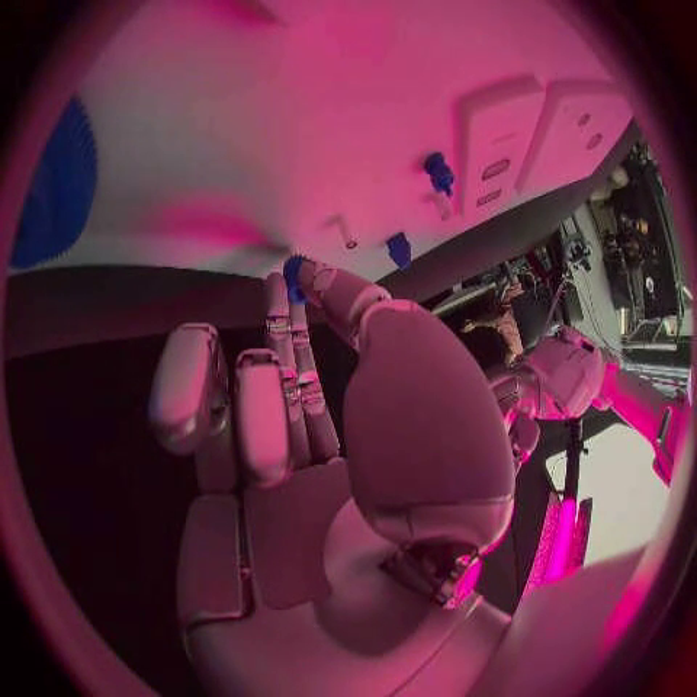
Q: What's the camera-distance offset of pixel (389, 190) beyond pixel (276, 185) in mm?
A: 30 millimetres
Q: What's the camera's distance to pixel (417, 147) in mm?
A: 81 millimetres
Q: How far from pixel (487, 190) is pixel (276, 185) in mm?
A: 160 millimetres
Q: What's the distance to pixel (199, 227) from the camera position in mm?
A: 79 millimetres
